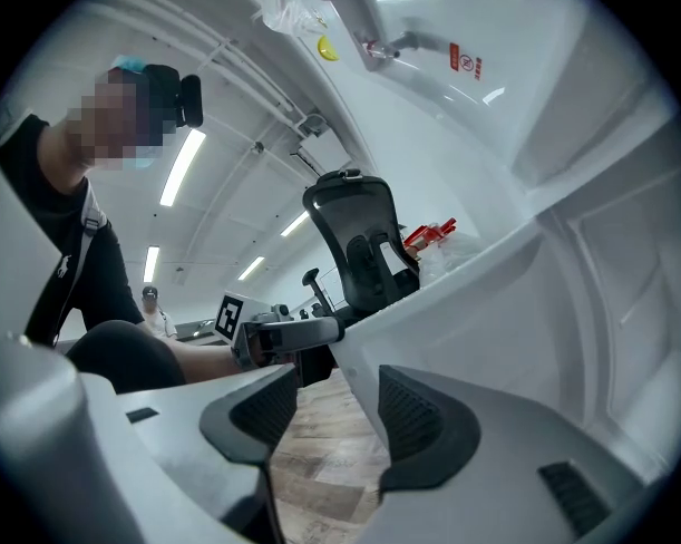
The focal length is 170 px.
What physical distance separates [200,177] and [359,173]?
3147mm

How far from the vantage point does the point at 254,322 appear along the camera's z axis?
0.186m

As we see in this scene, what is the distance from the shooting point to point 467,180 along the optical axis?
61.3cm

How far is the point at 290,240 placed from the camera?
4.950m

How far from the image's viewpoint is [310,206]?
72.9 centimetres

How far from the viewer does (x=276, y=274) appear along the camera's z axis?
579.3 centimetres

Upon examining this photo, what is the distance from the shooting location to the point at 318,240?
198.16 inches

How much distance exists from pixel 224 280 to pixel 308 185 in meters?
4.024

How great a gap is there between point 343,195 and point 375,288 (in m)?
0.471

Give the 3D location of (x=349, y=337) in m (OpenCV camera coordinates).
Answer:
(0.010, 0.072, 0.178)

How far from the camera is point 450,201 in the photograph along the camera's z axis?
0.922 meters

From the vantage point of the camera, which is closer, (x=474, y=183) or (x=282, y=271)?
(x=474, y=183)

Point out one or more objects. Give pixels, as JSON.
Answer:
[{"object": "far-off person", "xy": [152, 307]}]

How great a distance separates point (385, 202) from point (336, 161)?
2516mm

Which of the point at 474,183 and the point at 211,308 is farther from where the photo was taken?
the point at 211,308

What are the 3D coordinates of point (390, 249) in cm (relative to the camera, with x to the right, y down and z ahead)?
(23.3, -10.7, 76.8)

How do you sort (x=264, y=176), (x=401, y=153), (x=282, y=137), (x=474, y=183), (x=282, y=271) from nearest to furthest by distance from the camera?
1. (x=474, y=183)
2. (x=401, y=153)
3. (x=282, y=137)
4. (x=264, y=176)
5. (x=282, y=271)

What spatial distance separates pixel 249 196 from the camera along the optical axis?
319.7cm
